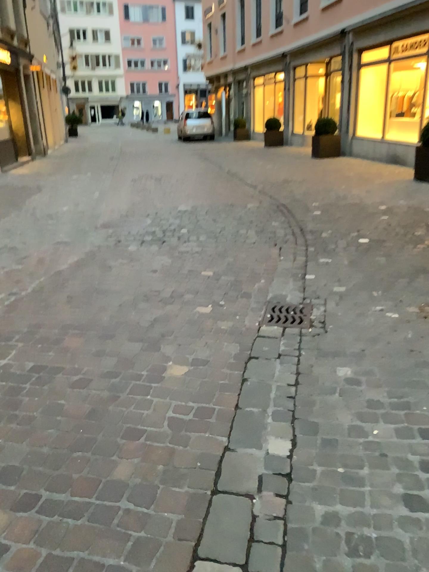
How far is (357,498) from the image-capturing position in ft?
5.47

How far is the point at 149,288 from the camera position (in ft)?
12.4

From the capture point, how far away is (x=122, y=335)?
116 inches

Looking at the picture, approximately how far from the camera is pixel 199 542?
153 centimetres

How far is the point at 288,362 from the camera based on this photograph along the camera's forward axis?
264 cm

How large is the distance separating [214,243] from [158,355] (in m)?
2.25

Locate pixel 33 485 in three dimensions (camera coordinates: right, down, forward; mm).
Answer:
(-661, 753, 1741)

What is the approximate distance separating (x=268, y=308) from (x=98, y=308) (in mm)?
1211

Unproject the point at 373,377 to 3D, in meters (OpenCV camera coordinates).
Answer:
(0.81, 0.50, 2.42)

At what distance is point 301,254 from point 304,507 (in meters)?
3.07

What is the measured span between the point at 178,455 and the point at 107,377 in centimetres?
74

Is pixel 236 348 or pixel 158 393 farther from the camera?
pixel 236 348

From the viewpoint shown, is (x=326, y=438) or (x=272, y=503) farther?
(x=326, y=438)

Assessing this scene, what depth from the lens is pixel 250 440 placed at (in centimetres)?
200

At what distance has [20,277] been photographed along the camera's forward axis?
4.18 metres

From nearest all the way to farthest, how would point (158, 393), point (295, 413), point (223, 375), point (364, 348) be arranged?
point (295, 413), point (158, 393), point (223, 375), point (364, 348)

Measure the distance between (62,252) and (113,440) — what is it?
311 centimetres

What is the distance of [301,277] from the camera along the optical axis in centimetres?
399

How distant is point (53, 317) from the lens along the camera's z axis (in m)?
3.28

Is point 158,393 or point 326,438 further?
point 158,393

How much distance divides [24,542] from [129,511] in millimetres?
336

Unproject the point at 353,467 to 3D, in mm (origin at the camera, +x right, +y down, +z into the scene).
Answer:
(533, 716, 1814)

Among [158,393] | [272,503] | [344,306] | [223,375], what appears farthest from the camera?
[344,306]
